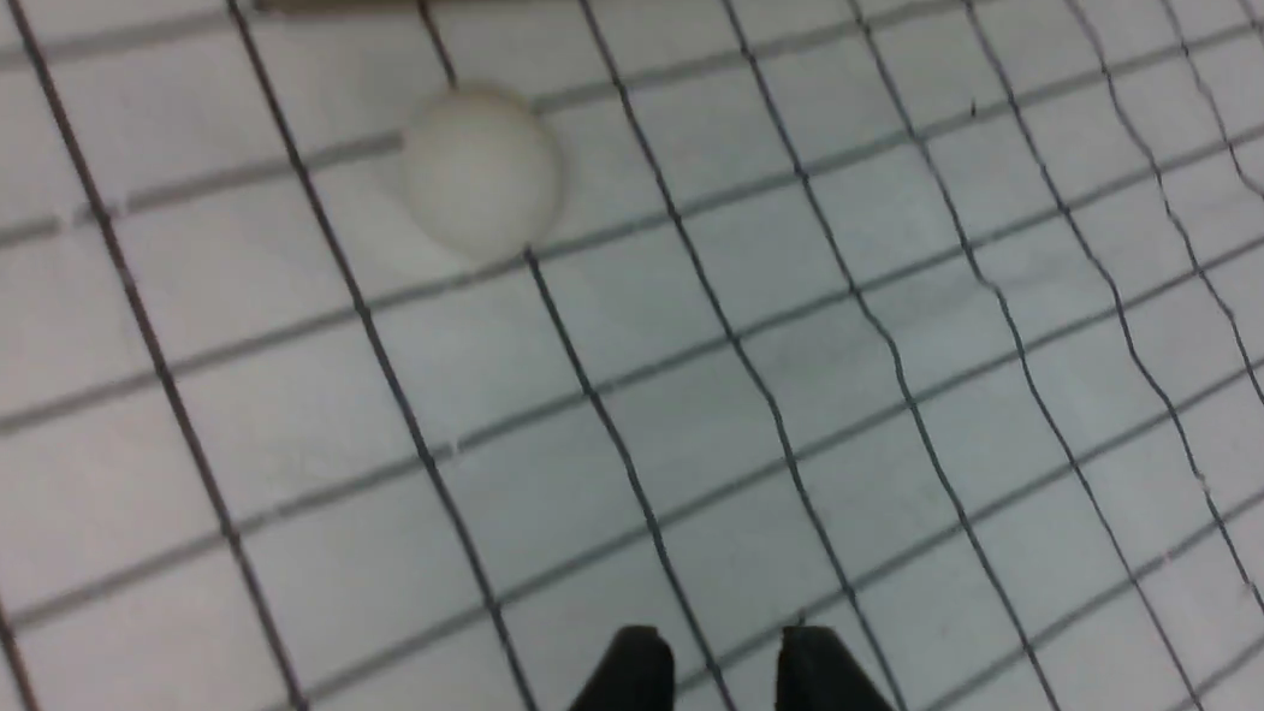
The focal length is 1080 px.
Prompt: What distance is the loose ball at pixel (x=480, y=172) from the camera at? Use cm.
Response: approximately 27.1 cm

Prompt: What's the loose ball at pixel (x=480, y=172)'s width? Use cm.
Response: approximately 4.4 cm

